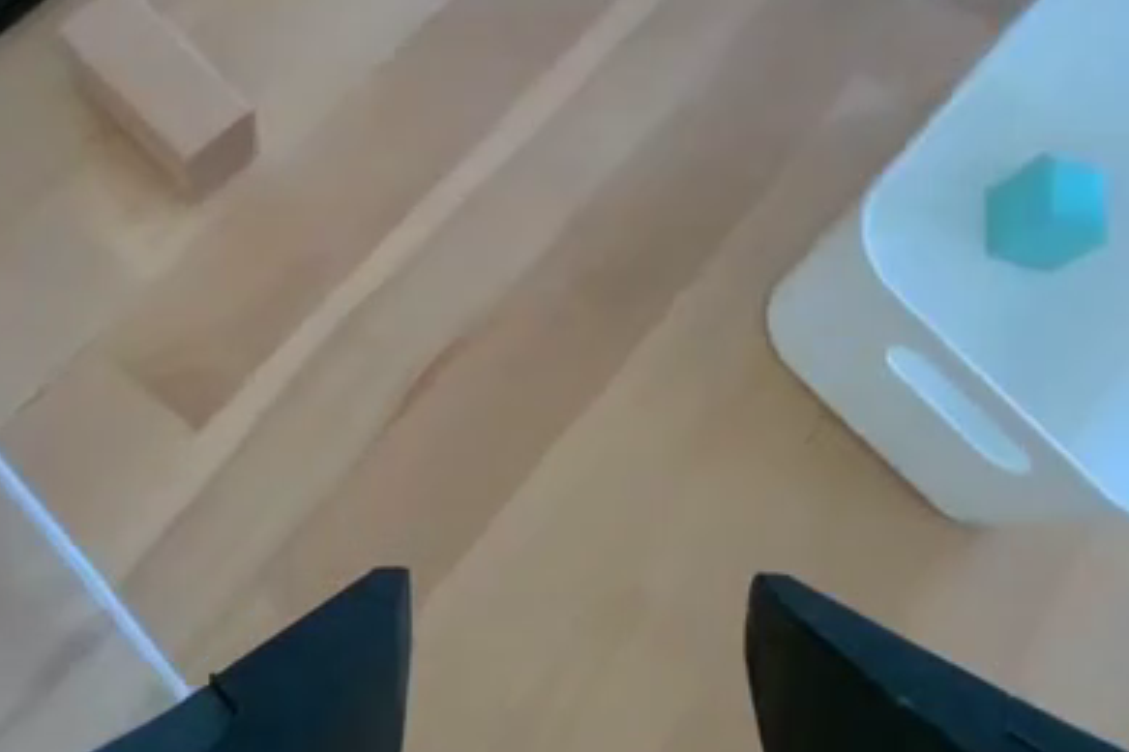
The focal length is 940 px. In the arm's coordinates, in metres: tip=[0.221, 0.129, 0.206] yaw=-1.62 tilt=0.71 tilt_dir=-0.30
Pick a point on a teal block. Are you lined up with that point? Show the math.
Teal block: pixel (1046, 207)
Going straight down, the gripper lands at: (389, 719)
Error right in the image ≈ 0.243 m
Error up in the image ≈ 0.193 m
Image right, in the arm's axes = (cos(yaw), sin(yaw)) = (cos(-1.62), sin(-1.62)) = (-0.049, -0.999)
Image up, in the arm's axes = (-sin(yaw), cos(yaw)) = (0.999, -0.049)
Move = error right × image right + error up × image up = 0.243 × (-0.049, -0.999) + 0.193 × (0.999, -0.049) = (0.181, -0.252) m
Target = tip + move = (0.221, 0.129) + (0.181, -0.252) = (0.402, -0.123) m
Distance to move = √(0.181² + (-0.252)²) = 0.310 m
Lined up (within 0.02 m)? 0.310 ≥ 0.02, so no
